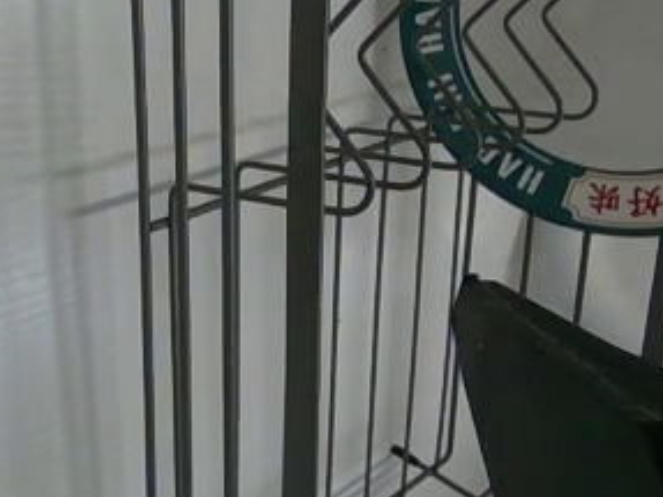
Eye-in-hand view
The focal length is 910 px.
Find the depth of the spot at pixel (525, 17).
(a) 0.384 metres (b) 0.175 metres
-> a
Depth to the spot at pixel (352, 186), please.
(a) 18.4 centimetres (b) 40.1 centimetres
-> b
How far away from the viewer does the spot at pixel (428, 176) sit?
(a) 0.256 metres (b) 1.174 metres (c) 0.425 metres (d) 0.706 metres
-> c
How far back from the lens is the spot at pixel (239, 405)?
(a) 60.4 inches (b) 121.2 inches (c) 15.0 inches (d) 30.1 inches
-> c
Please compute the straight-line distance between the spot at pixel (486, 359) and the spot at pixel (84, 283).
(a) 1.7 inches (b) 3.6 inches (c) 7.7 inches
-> c
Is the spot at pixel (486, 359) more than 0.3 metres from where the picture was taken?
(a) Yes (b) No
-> b
